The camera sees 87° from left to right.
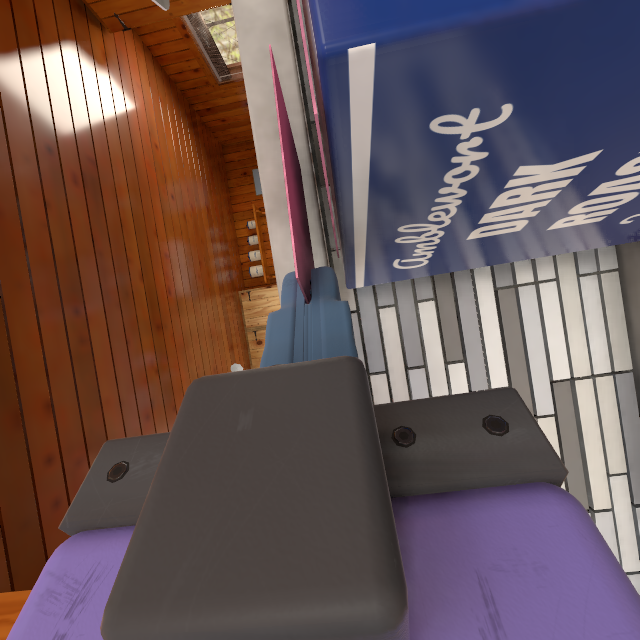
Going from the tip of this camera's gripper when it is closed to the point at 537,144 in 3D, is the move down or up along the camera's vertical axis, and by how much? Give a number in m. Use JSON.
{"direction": "up", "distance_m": 0.040}

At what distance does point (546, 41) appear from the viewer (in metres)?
0.067

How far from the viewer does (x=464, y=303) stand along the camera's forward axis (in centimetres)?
25.2

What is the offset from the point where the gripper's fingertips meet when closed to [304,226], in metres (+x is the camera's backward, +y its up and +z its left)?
(-0.018, 0.037, 0.005)

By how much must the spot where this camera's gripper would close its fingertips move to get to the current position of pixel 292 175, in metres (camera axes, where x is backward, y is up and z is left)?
(0.001, 0.056, 0.010)

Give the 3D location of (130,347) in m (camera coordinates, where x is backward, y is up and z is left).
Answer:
(-1.765, -0.146, 1.004)

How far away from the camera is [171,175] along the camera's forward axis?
2.549m

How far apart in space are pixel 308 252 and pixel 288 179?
44 millimetres

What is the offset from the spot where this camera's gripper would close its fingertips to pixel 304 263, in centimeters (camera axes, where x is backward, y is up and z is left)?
(1.6, 1.2, 0.4)

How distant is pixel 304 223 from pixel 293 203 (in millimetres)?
41

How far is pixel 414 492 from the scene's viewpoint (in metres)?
0.059

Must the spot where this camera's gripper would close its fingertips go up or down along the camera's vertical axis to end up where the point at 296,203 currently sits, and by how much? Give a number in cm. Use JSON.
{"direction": "up", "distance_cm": 4.1}

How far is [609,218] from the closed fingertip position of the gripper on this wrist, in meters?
0.148

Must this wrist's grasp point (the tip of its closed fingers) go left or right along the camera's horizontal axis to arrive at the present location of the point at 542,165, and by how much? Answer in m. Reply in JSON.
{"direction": "right", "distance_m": 0.076}

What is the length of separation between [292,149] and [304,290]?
0.336 feet

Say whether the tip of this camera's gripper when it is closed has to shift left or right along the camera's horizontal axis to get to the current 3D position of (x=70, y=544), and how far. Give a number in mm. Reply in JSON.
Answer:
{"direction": "left", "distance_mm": 42}

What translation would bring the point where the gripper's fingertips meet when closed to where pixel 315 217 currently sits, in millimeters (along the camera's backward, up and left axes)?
(-83, 62, 0)

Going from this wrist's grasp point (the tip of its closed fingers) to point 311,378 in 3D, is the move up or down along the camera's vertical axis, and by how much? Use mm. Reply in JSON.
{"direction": "down", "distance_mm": 22}

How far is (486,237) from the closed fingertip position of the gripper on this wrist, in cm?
8.9

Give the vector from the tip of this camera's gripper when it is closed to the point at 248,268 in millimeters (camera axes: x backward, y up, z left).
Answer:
(-3827, 603, 852)
